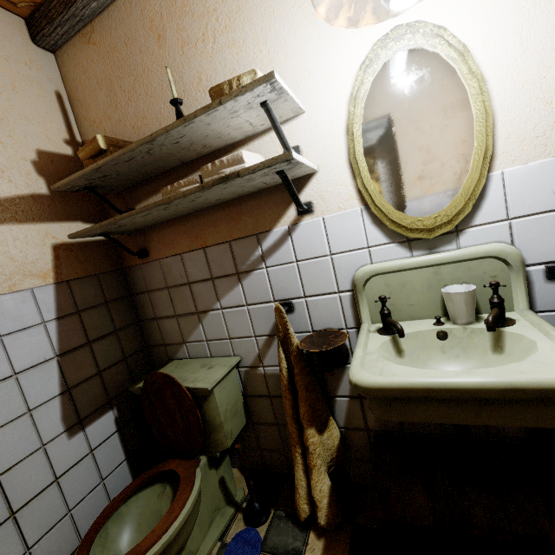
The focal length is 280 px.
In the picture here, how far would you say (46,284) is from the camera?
1.44m

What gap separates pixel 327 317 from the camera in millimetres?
1386

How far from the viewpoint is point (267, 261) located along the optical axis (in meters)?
1.44

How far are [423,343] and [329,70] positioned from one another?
117 centimetres

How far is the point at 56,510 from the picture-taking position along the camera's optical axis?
1.33 metres

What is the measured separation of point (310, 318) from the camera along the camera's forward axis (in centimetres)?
142

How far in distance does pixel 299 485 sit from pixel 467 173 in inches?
61.4

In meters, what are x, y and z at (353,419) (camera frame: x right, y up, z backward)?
(0.40, -0.74, -1.46)

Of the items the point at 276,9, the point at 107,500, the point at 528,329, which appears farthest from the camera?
the point at 107,500

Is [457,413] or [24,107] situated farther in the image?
[24,107]

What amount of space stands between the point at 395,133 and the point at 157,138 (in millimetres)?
942

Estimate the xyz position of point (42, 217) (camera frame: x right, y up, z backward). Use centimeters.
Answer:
(-125, 32, -147)

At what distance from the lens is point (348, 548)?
125 cm

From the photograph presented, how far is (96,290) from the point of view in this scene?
167 cm

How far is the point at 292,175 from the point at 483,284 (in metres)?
0.89

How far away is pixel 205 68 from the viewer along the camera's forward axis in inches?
52.7

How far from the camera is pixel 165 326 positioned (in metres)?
1.82

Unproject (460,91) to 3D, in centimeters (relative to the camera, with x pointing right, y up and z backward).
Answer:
(64, 66, -98)

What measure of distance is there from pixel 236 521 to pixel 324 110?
2.10 m

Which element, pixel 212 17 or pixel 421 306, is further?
pixel 212 17

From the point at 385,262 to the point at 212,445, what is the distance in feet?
4.22

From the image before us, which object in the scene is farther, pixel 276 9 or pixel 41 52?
pixel 41 52

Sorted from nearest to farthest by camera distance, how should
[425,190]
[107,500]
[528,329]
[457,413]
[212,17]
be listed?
1. [457,413]
2. [528,329]
3. [425,190]
4. [212,17]
5. [107,500]
